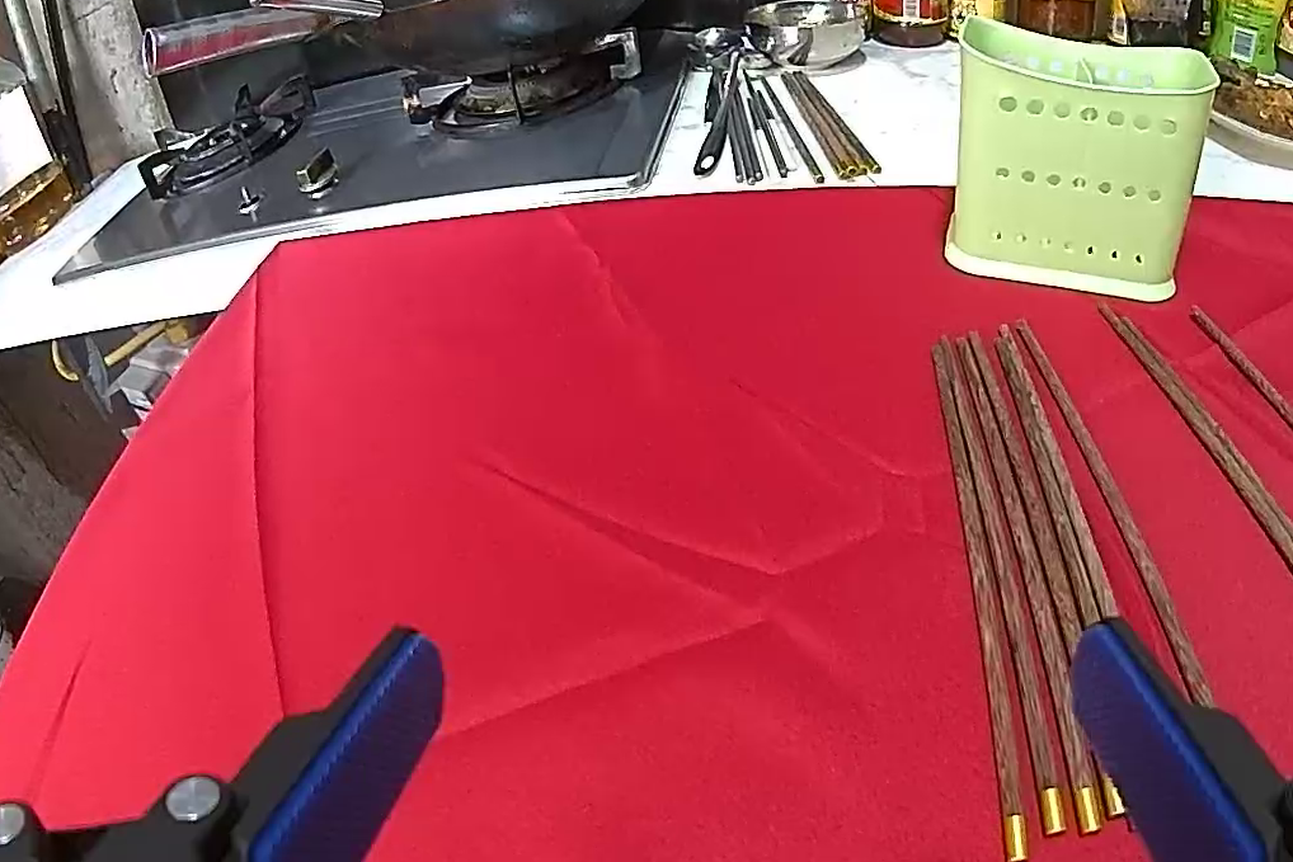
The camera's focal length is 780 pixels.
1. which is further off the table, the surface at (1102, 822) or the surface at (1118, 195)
surface at (1118, 195)
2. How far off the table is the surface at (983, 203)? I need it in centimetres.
4.5
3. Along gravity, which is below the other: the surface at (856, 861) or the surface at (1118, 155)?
surface at (856, 861)
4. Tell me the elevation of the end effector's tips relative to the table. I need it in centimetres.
13.4
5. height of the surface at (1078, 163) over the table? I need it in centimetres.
7.8
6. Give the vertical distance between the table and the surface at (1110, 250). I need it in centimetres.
2.7
